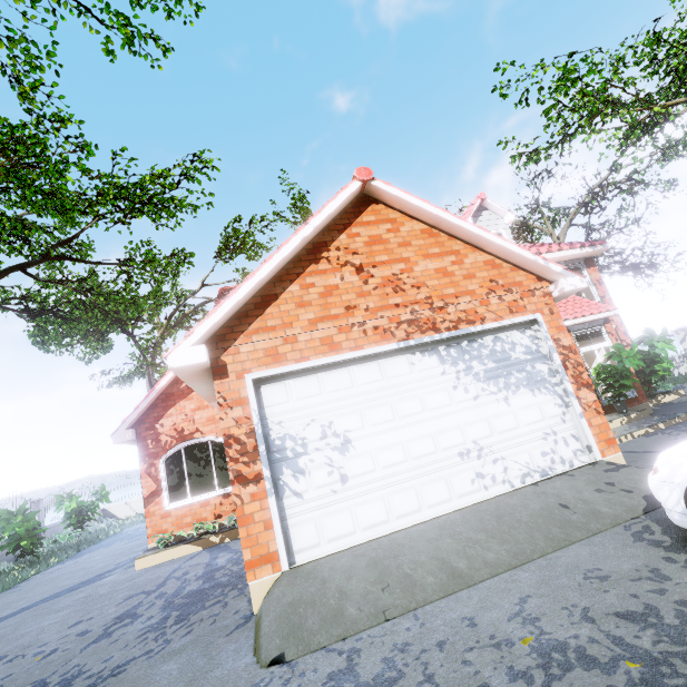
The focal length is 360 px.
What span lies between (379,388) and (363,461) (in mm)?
1109

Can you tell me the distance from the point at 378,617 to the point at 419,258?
506 cm

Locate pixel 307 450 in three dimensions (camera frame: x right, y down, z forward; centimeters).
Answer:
(-51, 151, 505)

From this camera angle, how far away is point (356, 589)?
3.86m

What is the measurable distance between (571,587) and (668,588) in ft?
2.21

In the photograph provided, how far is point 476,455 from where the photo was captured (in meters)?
5.51

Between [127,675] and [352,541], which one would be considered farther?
[352,541]

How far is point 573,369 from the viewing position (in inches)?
244

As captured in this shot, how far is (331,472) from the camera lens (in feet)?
16.5

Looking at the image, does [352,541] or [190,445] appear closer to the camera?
[352,541]

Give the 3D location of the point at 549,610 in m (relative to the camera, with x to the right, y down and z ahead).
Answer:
(1.67, 2.16, 2.94)

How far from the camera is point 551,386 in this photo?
6132 mm

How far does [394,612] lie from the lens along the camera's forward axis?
348 cm

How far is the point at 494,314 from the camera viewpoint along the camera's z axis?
6204 millimetres

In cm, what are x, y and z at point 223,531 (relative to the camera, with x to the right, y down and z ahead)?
(-299, 465, 881)

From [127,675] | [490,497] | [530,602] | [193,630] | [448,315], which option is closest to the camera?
[530,602]

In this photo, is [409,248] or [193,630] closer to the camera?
[193,630]

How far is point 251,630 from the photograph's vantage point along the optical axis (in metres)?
3.91

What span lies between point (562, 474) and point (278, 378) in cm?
457

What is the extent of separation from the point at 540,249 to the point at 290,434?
13603 millimetres

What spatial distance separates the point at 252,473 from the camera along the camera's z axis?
4720 mm

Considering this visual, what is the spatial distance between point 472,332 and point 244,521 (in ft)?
14.9

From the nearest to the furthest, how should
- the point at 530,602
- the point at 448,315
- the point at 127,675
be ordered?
the point at 530,602 < the point at 127,675 < the point at 448,315
